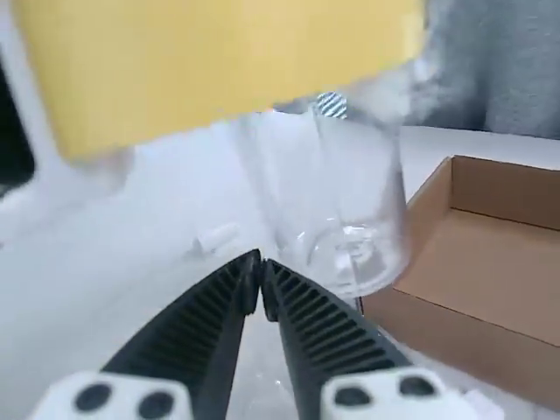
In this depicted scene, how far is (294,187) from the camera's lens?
1.433ft

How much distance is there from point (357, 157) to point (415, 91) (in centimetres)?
11.1

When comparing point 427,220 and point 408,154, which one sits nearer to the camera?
point 427,220

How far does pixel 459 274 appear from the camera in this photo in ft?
0.949

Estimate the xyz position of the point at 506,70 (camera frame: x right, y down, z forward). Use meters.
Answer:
(0.215, -0.138, 0.390)

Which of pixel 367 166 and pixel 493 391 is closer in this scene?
pixel 493 391

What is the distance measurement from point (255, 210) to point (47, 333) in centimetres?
21.1

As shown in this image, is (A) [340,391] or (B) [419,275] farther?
(B) [419,275]

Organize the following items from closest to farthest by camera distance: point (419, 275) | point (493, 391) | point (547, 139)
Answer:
point (493, 391) < point (419, 275) < point (547, 139)

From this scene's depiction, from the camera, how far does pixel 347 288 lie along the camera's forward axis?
29.6 centimetres

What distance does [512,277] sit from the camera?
27.7 centimetres

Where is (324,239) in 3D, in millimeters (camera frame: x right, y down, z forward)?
(32, 26, 352)

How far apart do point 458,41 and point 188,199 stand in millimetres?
339

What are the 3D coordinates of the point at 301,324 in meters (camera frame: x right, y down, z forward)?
(0.003, 0.029, 0.099)

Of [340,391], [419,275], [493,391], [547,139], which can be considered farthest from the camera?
[547,139]

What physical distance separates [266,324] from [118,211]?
270 millimetres

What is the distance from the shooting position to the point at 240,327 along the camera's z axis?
0.386 ft

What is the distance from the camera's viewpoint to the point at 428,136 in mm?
469

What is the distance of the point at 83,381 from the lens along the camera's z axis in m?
0.074

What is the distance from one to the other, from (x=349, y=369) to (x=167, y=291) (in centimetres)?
28.1

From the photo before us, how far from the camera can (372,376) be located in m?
0.077

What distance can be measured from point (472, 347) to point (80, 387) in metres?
0.196

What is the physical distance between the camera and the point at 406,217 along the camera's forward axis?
30.6 cm
